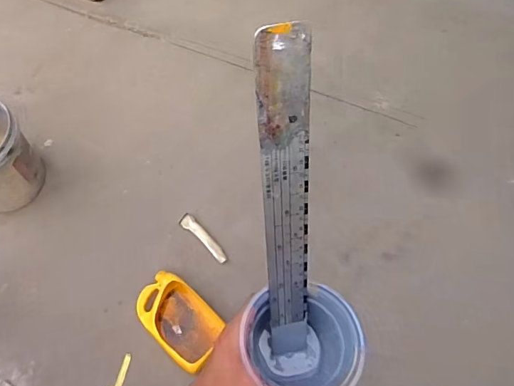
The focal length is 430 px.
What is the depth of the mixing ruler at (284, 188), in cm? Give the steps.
Edge pixels: (282, 23), (280, 355)
True size ≈ 24.2 cm
Size in the image = sqrt((282 - 280)^2 + (355 - 23)^2) = 332 px
Distance from the camera = focal length * true size / size in the image = 430 * 24.2 / 332 = 31.3 cm
